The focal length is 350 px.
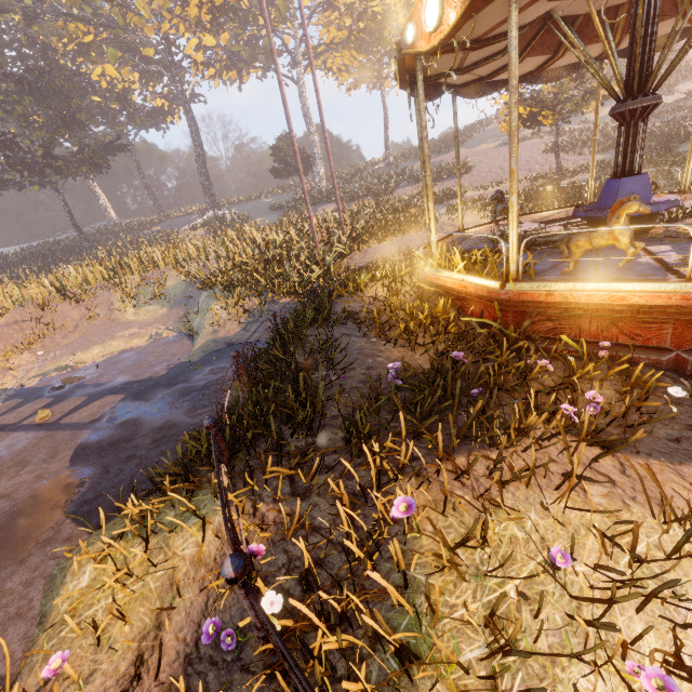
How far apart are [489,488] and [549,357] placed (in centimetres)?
304

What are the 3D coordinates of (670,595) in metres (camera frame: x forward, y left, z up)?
(2.10, -1.97, -1.51)

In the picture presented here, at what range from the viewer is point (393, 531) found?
283 centimetres

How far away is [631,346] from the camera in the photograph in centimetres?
459

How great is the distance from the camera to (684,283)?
12.1ft

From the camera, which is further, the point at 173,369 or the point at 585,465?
the point at 173,369

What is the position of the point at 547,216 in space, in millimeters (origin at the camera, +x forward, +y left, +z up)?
(9805, -5714, 3661)

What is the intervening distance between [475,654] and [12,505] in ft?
23.2

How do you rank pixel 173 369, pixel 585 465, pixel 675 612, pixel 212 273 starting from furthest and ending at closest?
pixel 212 273 > pixel 173 369 > pixel 585 465 > pixel 675 612

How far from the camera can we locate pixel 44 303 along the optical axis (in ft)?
47.3

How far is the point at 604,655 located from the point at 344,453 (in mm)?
2332

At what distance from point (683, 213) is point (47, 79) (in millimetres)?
43134

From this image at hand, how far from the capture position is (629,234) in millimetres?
4344

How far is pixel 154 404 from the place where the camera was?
780 cm

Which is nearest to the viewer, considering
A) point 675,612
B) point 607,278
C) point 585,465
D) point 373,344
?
point 675,612

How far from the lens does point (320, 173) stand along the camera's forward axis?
38.2 m

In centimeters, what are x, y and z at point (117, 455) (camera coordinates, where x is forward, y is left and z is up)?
(624, 413, -198)

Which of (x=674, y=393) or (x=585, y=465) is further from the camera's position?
(x=674, y=393)

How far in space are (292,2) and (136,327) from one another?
30.3 meters

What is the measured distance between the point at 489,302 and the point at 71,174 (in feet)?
141

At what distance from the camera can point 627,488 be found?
2.86 m

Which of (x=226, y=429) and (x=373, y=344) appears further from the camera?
(x=373, y=344)

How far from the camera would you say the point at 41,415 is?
8.16 m
